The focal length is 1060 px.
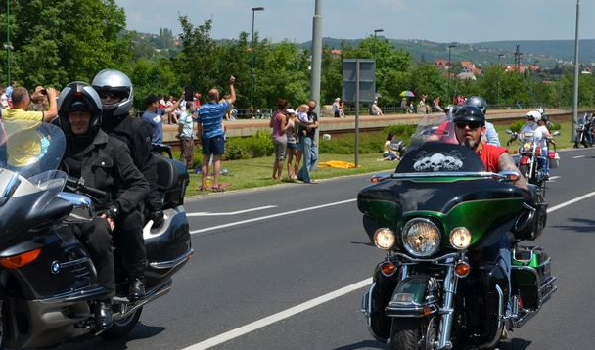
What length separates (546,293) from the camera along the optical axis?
23.8 feet

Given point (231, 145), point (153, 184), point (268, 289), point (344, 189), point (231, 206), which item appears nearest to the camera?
point (153, 184)

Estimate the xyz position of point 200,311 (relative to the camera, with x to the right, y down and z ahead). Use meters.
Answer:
(-0.81, 1.14, 8.79)

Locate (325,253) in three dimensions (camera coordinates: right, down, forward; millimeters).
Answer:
(329, 930, 12441)

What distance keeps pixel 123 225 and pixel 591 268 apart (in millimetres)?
6358

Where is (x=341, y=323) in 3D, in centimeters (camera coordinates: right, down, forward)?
(35, 118, 835)

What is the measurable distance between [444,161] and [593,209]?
12.9 metres

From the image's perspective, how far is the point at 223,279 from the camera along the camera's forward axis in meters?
10.5

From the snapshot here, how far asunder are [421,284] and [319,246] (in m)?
7.20

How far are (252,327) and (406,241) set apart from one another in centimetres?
252

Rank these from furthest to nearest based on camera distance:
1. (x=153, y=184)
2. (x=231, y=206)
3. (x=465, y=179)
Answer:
(x=231, y=206) → (x=153, y=184) → (x=465, y=179)

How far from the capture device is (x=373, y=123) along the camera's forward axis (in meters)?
45.8

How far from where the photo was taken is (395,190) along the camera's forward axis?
6.11 m

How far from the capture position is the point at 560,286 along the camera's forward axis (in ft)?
33.7

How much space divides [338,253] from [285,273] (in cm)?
168

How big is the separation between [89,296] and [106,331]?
92 cm

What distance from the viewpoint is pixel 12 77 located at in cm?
6128

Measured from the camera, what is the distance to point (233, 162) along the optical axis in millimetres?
30504

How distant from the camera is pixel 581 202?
1969cm

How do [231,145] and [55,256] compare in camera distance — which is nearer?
[55,256]

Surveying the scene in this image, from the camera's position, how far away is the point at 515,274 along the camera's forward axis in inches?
272

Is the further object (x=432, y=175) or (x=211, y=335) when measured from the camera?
(x=211, y=335)

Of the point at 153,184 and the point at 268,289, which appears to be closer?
the point at 153,184
